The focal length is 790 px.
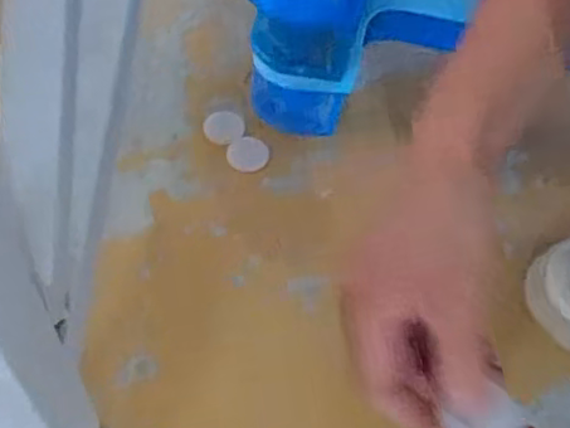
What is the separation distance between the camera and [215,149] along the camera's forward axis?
626 mm

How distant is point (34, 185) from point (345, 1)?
0.250 m

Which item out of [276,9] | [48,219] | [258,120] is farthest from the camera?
[258,120]

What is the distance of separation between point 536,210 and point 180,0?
0.374 m

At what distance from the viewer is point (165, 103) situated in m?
0.653

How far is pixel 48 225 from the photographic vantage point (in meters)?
0.356

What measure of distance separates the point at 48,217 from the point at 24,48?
0.251 feet

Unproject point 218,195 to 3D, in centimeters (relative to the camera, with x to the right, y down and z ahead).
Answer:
(-5.1, -1.5, 60.5)

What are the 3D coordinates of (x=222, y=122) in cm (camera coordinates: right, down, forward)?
(-5.1, -7.4, 63.3)

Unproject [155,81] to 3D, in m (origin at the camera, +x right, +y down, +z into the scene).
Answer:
(-0.112, -0.114, 0.671)

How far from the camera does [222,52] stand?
27.40 inches

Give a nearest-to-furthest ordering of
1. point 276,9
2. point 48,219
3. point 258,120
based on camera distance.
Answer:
point 48,219 → point 276,9 → point 258,120

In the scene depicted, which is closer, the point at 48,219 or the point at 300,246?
the point at 48,219

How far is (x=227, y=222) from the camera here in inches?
23.38

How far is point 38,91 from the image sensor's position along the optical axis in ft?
1.153

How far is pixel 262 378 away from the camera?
54.5cm

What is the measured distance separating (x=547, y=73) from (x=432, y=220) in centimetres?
8.3

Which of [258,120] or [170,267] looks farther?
[258,120]

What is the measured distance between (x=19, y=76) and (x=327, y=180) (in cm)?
30.2

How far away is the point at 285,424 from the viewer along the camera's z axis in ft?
1.735

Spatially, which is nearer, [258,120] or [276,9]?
[276,9]

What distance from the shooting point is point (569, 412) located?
0.531 metres

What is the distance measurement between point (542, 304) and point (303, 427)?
0.174 metres
